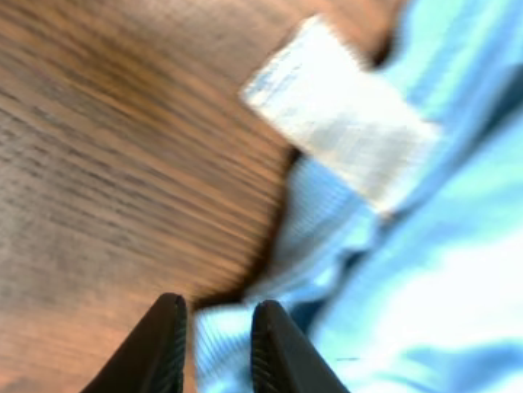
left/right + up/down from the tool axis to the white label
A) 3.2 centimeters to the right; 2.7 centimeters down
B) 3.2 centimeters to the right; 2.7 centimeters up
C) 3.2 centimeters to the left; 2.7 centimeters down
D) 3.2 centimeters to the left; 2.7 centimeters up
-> B)
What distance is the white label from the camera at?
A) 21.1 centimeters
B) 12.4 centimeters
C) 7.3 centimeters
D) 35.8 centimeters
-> B)
